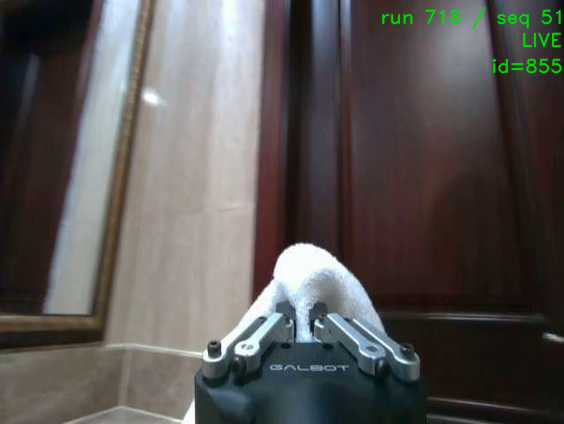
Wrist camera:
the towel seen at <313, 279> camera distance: 8.0 inches.
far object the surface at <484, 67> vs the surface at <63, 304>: The surface at <63, 304>.
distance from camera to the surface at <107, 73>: 42.4 inches.
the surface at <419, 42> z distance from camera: 32.1 inches.
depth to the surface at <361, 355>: 4.9 inches.
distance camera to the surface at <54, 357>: 22.8 inches.
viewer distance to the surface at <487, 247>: 25.4 inches.
